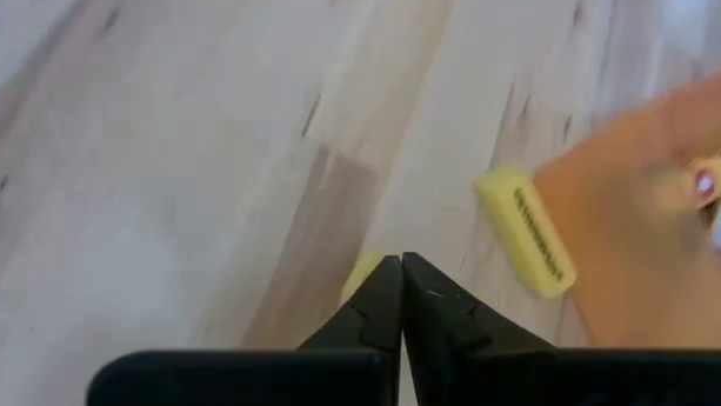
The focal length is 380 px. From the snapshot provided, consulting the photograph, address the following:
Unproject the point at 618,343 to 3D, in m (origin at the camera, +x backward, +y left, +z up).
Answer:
(-0.168, -0.117, -0.063)

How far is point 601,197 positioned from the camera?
15.9cm

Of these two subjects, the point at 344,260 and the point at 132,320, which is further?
the point at 344,260

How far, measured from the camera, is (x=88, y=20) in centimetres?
13.8

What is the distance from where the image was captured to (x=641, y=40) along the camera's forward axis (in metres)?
0.232

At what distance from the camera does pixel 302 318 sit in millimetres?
137

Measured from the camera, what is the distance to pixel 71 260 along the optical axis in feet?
0.394

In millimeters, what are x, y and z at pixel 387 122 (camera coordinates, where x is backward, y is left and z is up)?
(-165, -12, 35)

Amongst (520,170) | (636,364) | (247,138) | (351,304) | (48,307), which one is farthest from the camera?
(520,170)

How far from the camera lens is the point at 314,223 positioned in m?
0.146

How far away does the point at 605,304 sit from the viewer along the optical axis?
0.551 ft

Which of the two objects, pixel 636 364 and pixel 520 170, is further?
pixel 520 170

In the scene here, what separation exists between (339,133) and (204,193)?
0.057 metres

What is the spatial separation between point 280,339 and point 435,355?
7.7cm

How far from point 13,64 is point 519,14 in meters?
0.223

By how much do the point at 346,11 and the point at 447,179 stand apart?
0.290 ft

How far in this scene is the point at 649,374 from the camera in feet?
0.113
